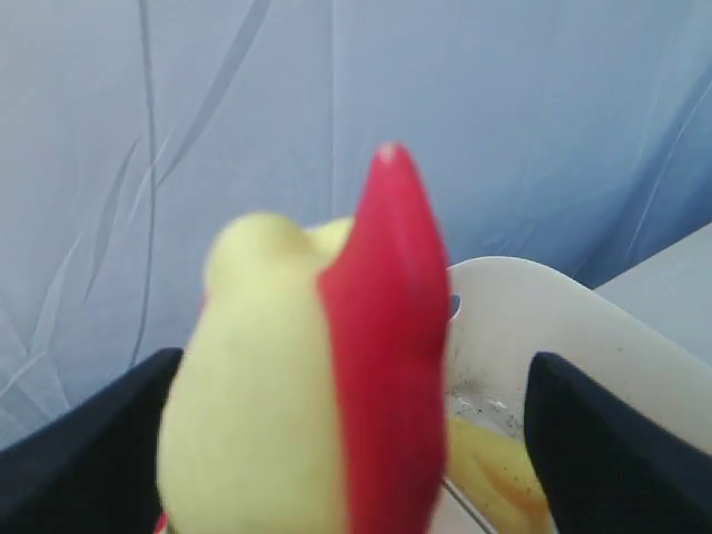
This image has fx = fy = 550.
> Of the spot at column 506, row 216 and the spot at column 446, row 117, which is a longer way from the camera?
The farther one is the spot at column 506, row 216.
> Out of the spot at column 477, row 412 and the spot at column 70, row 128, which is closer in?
The spot at column 70, row 128, I think.
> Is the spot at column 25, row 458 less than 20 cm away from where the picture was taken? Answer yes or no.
yes
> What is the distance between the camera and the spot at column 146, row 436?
Approximately 10 cm.
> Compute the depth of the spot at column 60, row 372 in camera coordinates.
42 cm.
